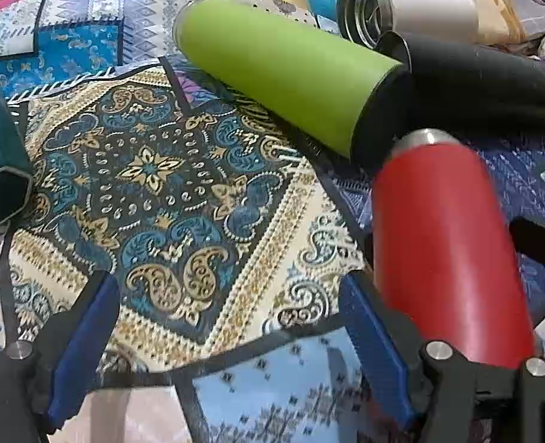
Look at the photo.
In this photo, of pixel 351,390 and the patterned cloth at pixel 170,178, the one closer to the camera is pixel 351,390.
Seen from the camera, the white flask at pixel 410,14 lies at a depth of 25.5cm.
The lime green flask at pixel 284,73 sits 19.8cm from the camera.
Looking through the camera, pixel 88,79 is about 25.6cm away.
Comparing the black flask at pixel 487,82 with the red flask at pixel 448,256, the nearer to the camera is the red flask.
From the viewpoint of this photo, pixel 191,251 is 16.9cm away.
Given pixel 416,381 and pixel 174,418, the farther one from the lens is pixel 174,418.
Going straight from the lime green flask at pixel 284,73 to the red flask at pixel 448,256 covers 13.9cm.
